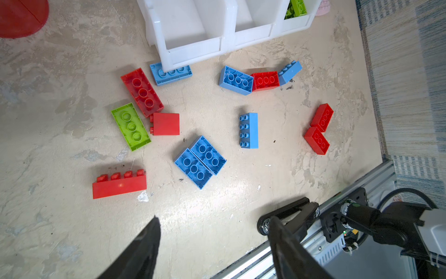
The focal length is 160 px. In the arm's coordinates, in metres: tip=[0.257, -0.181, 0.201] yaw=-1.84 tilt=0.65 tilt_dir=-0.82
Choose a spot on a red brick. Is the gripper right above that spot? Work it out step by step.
Red brick: at (119, 185)
Where the gripper would land: (171, 175)
Error right in the picture ≈ -0.073 m
Error up in the picture ≈ -0.002 m
Picture right, in the arm's axes = (cos(yaw), sin(yaw)) = (cos(-1.84), sin(-1.84)) = (-0.266, -0.964)
Picture up, in the arm's axes = (-sin(yaw), cos(yaw)) = (0.964, -0.266)
Move = error right · picture right + error up · picture up = -0.073 · (-0.266, -0.964) + (-0.002) · (0.964, -0.266) = (0.017, 0.071) m
Goal = tip + move = (0.257, -0.181) + (0.017, 0.071) = (0.274, -0.110) m
Distance to move = √(0.017² + 0.071²) = 0.073 m
Lined up (within 0.02 m)? 0.073 ≥ 0.02, so no
